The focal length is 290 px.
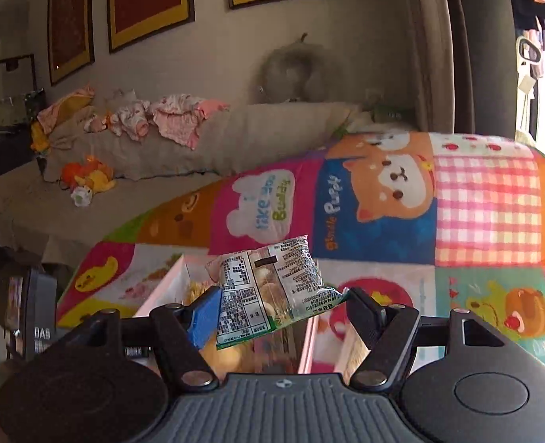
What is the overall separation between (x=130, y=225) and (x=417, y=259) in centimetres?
61.3

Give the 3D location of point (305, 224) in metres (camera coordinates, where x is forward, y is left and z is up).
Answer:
(0.488, -0.054, -0.006)

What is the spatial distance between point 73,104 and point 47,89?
2.526 ft

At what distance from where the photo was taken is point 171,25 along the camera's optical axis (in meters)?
1.27

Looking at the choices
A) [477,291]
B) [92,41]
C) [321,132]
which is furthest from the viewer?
[92,41]

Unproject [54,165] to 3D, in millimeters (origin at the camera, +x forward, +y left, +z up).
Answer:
(1685, 1577, 404)

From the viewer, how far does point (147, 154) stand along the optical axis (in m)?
1.38

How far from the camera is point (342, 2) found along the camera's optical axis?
97.5 cm

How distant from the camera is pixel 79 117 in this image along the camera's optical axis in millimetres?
1603

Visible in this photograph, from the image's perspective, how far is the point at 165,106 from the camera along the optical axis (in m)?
1.23

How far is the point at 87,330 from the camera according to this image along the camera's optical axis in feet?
0.24

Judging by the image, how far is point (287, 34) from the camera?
1122mm

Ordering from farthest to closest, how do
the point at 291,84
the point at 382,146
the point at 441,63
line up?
the point at 291,84 > the point at 441,63 > the point at 382,146

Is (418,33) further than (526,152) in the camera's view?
Yes

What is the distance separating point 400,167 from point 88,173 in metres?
1.47

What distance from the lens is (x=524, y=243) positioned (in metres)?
0.35

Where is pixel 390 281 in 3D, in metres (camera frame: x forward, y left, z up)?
(0.408, -0.174, -0.089)

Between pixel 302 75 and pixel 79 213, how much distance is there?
112.6 centimetres

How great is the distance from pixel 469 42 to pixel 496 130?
11.41 inches

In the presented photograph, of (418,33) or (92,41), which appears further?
(92,41)

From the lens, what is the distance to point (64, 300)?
518 millimetres

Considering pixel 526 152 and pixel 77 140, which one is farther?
pixel 77 140

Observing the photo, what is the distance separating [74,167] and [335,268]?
63.67 inches
